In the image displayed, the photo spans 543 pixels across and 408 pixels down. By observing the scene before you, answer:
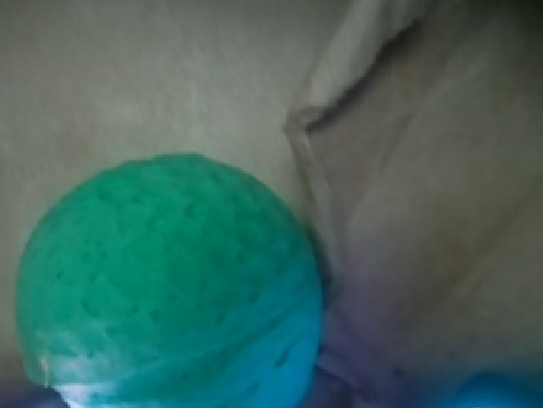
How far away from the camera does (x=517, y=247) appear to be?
0.084 meters

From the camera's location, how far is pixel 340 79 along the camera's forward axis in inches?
2.52

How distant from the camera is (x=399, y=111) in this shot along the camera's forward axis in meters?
0.078

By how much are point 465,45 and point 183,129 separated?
0.157 ft

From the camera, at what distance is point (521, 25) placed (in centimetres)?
8.1

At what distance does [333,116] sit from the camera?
0.247 ft

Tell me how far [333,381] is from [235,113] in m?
0.049

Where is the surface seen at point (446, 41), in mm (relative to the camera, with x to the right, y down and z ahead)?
(28, -26, 79)

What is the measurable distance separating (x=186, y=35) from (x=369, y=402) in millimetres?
70

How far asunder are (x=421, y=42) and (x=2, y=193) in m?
0.072

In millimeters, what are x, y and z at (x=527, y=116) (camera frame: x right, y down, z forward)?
(43, -15, 82)

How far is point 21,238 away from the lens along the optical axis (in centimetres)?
7.8

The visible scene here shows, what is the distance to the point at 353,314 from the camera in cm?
8.0

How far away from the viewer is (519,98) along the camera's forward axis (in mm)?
82

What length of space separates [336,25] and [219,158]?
1.18 inches

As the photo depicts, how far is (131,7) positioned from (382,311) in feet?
0.217

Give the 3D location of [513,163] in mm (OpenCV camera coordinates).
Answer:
(41, -7, 82)

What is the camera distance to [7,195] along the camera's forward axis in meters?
0.078
